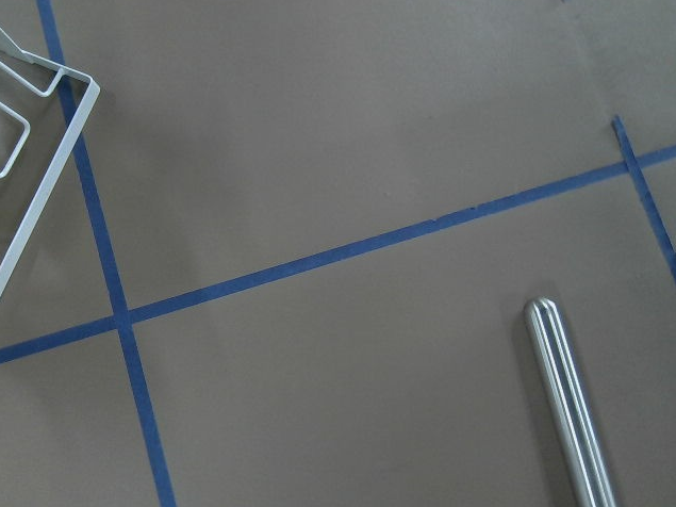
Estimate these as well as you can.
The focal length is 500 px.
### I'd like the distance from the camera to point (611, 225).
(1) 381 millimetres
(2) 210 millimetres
1

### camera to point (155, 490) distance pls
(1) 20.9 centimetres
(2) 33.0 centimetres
2

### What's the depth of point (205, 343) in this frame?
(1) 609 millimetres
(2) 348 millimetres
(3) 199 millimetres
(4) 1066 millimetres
2

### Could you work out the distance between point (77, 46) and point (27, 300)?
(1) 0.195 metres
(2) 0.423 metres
1

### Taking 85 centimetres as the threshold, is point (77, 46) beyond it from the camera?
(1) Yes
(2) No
2

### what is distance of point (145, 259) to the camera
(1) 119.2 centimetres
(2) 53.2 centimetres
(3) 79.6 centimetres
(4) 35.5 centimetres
4

